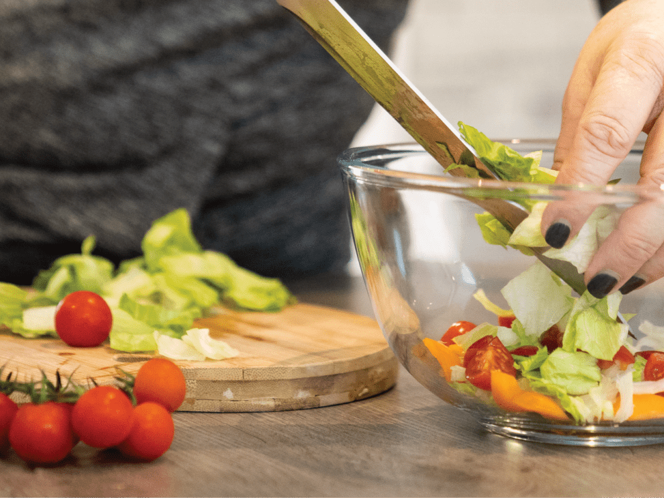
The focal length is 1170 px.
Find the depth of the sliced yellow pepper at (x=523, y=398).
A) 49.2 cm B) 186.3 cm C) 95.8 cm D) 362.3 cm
A
